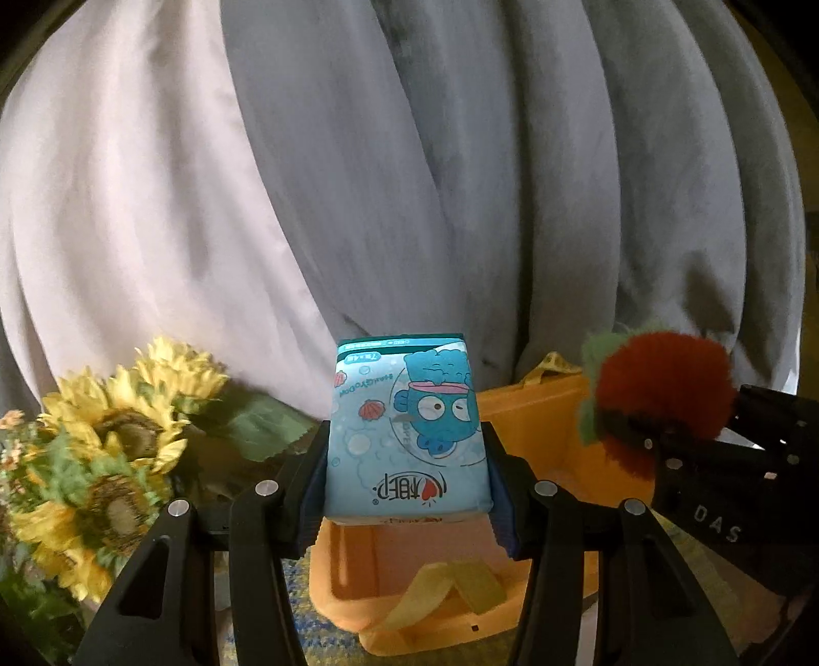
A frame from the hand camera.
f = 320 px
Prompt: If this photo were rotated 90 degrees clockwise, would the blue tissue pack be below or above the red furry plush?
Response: Above

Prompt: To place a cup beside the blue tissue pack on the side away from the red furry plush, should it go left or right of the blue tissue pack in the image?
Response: Left

